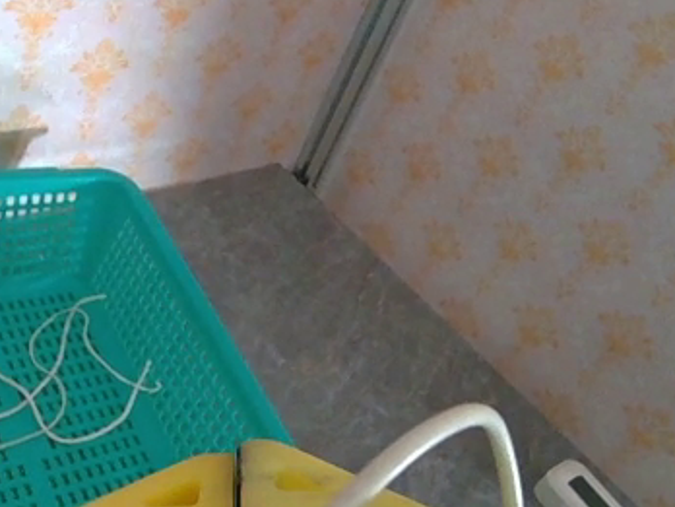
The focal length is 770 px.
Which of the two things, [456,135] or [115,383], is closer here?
[115,383]

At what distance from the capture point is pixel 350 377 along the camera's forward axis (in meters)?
0.735

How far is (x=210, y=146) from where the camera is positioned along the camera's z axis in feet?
2.794

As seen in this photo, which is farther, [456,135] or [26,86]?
[456,135]

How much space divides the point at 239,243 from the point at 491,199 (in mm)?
280

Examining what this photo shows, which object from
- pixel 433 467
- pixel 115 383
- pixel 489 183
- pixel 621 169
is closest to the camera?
pixel 115 383

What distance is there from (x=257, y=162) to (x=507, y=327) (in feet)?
1.148

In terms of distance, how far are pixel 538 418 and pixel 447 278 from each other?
0.637ft

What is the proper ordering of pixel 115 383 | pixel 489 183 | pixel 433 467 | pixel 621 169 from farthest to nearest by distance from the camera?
1. pixel 489 183
2. pixel 621 169
3. pixel 433 467
4. pixel 115 383

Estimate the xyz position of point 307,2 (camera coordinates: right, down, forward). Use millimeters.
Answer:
(-32, -266, 797)

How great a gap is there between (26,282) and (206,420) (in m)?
0.214

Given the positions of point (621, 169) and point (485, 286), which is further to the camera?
point (485, 286)

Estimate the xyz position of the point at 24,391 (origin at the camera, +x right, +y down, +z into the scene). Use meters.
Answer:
(-0.236, 0.104, 0.557)

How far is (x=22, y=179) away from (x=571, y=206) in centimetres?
53.2

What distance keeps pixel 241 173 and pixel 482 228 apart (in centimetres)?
28.6

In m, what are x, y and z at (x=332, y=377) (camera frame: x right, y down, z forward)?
(-0.006, 0.115, 0.725)

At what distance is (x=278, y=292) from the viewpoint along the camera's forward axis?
782 millimetres

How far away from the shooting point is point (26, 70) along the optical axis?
1.995ft

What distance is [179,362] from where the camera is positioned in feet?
1.899

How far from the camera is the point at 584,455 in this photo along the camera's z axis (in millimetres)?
794

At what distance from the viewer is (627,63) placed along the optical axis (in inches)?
28.83

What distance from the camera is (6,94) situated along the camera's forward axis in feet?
1.999

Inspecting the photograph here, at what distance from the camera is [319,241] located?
874 mm
